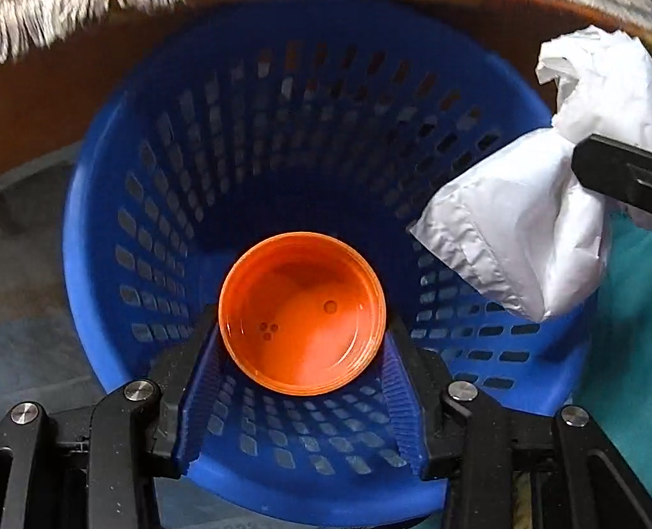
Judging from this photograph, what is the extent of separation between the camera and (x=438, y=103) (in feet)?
0.753

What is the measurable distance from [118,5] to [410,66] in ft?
0.570

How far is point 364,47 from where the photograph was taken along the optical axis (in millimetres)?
203

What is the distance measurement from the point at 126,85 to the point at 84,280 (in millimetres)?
82

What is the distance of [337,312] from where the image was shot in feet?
0.382

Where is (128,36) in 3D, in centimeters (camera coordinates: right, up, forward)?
(-8.2, 9.3, 12.9)

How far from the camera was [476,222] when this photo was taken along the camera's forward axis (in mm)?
114

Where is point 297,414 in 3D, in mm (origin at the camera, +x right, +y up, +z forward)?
(-19, -106, 263)

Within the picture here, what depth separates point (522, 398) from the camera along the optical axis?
0.167 meters

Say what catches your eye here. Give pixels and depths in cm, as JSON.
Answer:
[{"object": "orange plastic cup", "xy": [301, 313], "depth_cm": 11.5}, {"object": "bag", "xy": [552, 197], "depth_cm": 11.1}, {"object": "open blue perforated basket", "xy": [233, 120], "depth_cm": 23.5}]

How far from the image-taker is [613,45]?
9.2 cm

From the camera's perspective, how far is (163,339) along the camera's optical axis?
18.9 centimetres

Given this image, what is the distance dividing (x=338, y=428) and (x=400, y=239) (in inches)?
7.51

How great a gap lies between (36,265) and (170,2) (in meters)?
0.356

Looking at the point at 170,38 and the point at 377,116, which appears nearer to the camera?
the point at 170,38

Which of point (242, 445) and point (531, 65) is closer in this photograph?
point (242, 445)

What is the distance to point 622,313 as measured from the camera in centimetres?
25.7

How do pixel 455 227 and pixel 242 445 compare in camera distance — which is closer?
pixel 455 227
